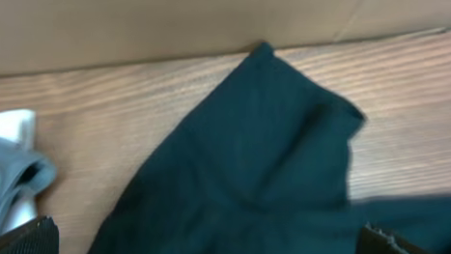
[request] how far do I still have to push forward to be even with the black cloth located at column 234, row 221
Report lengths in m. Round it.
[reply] 0.14 metres
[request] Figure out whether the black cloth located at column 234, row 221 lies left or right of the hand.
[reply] right
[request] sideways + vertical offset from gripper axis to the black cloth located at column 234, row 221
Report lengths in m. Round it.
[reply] 0.02 metres right; 0.13 metres down
